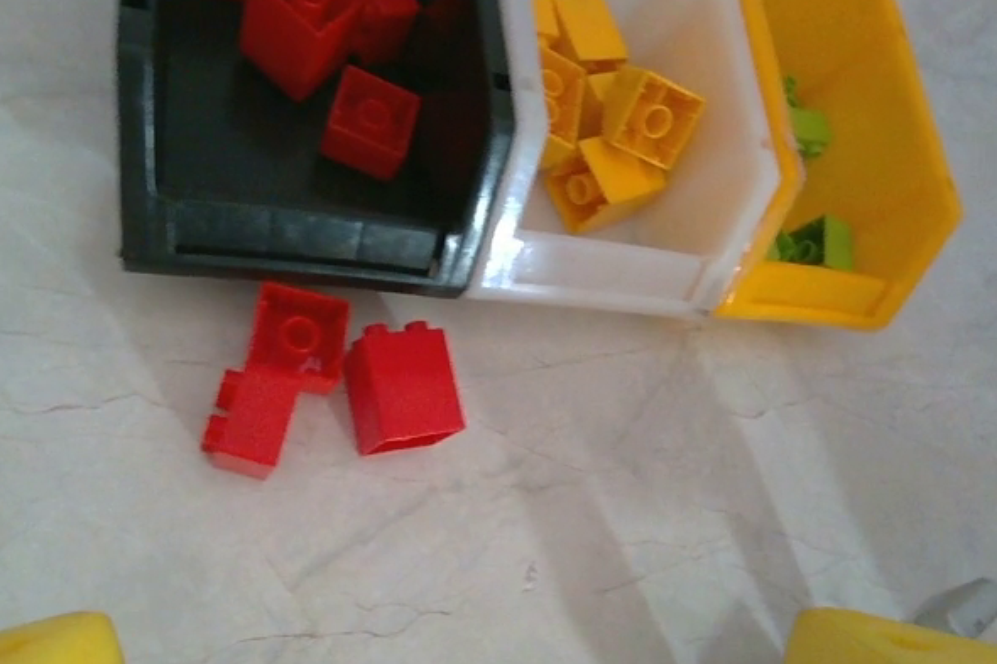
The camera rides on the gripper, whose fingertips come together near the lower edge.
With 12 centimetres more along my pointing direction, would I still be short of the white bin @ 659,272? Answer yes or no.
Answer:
yes
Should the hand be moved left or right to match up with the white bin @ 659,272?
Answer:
right
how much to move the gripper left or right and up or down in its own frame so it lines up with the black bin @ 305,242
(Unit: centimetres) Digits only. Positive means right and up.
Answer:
(-4.8, 2.0)
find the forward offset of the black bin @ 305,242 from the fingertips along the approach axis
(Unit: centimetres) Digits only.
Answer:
15.7
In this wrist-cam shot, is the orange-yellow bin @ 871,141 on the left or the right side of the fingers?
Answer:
right
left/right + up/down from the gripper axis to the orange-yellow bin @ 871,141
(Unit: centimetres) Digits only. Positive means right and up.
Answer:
(22.4, 4.1)
